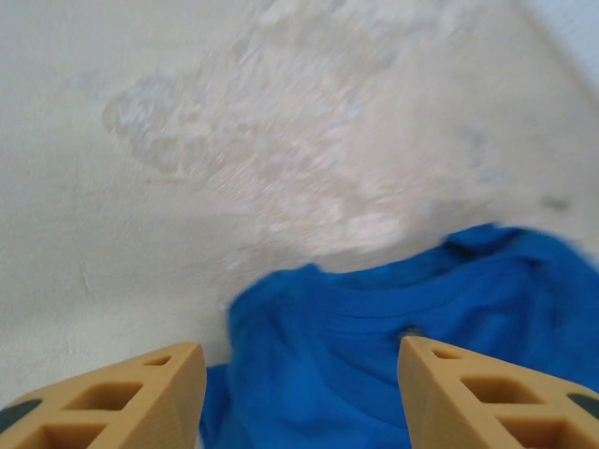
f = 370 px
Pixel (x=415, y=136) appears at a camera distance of 29.4 centimetres.
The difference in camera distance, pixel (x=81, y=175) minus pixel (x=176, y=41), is -5.1 centimetres.
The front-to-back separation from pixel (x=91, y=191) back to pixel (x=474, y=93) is 13.0 centimetres.
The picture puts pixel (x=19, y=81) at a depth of 21.5 centimetres.
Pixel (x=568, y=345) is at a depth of 20.4 centimetres.
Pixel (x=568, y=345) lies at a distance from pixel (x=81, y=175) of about 29.3 centimetres.
